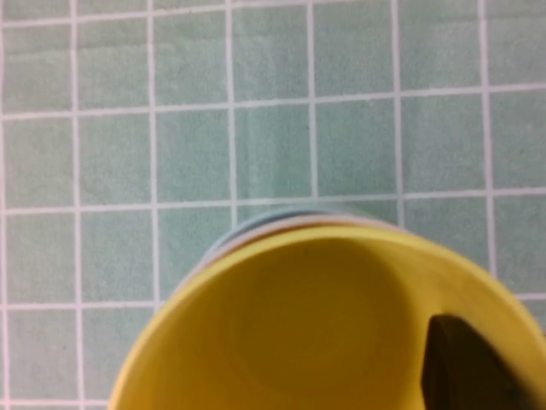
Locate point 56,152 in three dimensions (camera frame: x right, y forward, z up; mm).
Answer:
(-110, 271, 31)

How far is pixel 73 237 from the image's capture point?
26.9 cm

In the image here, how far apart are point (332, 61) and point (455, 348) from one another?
0.19 metres

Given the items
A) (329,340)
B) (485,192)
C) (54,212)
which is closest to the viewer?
(329,340)

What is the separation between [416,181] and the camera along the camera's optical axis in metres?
0.25

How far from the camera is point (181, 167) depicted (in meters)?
0.26

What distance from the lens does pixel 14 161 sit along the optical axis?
0.898ft

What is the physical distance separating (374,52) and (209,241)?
0.408ft

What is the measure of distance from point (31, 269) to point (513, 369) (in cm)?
24.1

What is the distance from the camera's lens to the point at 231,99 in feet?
0.86

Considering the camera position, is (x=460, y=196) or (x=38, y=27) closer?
(x=460, y=196)

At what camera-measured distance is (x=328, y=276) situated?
0.712 ft

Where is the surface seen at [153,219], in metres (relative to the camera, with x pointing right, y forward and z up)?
(-0.058, 0.265, -0.004)

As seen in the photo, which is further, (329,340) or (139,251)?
(139,251)

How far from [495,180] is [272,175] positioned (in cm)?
10.7

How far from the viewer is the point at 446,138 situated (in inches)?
9.89

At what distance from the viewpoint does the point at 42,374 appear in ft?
0.88

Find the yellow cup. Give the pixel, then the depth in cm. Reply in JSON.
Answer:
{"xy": [316, 325], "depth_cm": 21.9}
